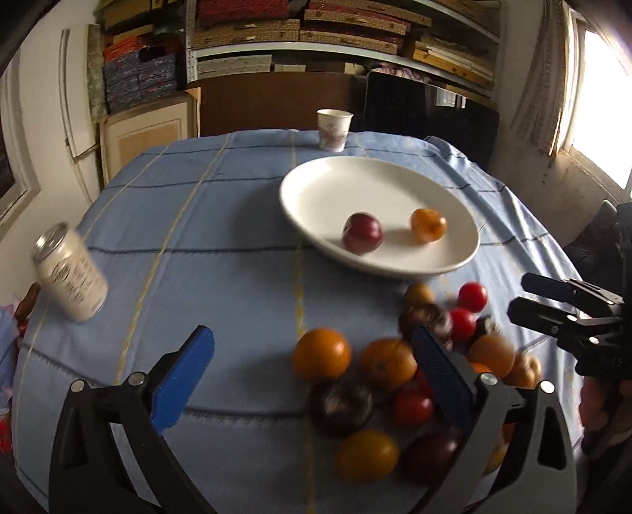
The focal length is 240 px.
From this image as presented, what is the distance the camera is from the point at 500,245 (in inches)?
11.74

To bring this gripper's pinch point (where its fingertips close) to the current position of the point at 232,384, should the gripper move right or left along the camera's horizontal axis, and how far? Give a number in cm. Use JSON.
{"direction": "left", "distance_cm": 5.9}

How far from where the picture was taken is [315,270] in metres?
0.239

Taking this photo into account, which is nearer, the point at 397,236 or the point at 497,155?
the point at 397,236

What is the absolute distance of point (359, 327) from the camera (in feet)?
0.649

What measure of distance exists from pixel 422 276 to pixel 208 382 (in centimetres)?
19.9

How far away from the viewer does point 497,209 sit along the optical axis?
375mm

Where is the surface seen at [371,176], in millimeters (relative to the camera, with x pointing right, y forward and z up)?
(95, 371, 136)

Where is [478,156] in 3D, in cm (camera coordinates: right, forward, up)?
(111.7, 124.6, 69.9)

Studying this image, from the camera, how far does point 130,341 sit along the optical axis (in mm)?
165

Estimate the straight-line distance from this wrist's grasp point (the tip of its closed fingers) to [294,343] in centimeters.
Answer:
6.3

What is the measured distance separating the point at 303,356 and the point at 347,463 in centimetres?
7.5

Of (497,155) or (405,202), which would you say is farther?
(497,155)

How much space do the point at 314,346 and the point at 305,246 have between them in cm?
13.4

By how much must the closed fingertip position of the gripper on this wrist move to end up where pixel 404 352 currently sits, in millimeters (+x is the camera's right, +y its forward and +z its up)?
(62, 17, -27)

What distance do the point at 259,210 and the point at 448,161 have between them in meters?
0.495

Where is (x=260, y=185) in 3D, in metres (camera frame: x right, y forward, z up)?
(-0.079, 0.355, 0.115)

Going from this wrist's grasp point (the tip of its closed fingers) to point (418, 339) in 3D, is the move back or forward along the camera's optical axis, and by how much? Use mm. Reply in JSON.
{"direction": "back", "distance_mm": 24}

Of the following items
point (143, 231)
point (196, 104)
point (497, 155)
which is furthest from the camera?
point (497, 155)

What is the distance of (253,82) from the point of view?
0.971 metres

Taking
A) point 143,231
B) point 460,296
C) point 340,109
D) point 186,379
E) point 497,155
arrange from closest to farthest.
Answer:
point 186,379 < point 460,296 < point 143,231 < point 340,109 < point 497,155

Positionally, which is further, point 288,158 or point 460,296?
point 288,158

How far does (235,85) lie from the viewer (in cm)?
96.2

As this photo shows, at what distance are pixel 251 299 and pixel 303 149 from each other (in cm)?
38.3

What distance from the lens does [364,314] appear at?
20.6 centimetres

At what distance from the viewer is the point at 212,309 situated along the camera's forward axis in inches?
7.84

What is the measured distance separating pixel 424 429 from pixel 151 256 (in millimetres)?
314
